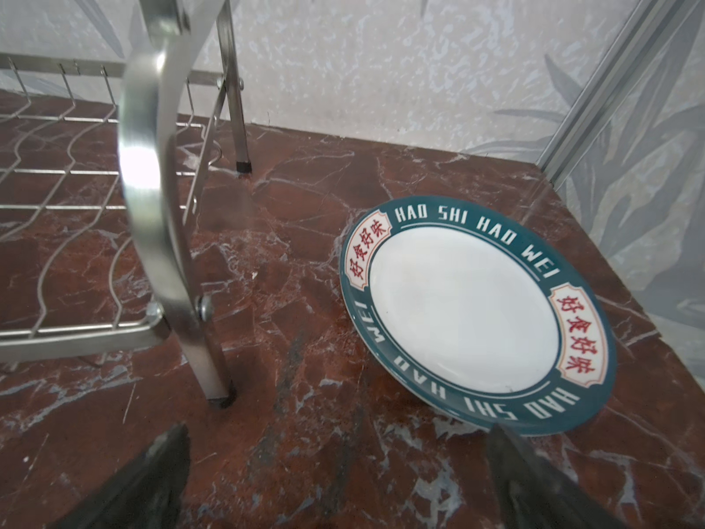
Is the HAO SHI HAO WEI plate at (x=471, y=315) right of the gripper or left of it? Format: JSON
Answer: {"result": "right"}
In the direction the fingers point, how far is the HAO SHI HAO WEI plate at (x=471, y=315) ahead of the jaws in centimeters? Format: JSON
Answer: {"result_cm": 13}
